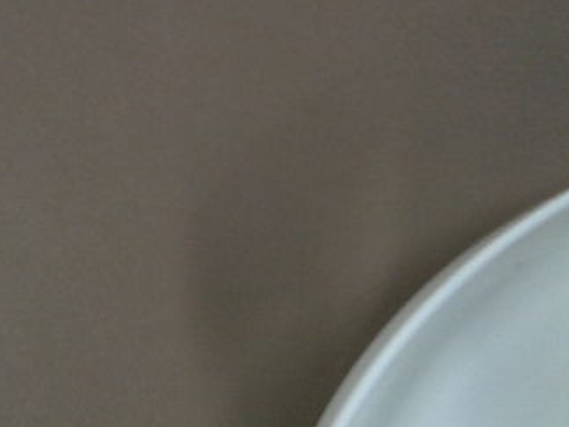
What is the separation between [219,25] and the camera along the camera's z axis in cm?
13.5

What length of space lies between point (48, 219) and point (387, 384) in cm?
6.8

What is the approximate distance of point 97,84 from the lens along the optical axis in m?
0.13

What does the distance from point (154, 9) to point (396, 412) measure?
0.08 metres

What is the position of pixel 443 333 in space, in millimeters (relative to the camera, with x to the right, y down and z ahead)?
(29, 22, 153)

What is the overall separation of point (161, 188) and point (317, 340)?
41 millimetres

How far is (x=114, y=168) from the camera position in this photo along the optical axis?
0.14 metres

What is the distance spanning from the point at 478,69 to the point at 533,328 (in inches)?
2.00

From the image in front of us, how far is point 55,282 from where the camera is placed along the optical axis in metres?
0.14

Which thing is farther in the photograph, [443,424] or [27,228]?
[443,424]

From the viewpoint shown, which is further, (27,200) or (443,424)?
(443,424)

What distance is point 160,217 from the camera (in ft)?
0.46

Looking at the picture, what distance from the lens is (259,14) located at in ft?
0.45

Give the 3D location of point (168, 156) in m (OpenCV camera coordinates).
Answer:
(-0.020, -0.010, 0.138)

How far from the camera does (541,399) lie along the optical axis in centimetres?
16.3

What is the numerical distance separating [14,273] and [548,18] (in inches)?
4.03

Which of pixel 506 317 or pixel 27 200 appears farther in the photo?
pixel 506 317

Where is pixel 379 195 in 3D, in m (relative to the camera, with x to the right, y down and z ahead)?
(0.017, -0.003, 0.148)

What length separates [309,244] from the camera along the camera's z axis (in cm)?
14.7

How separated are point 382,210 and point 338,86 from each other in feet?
0.08

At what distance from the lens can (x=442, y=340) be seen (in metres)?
0.15
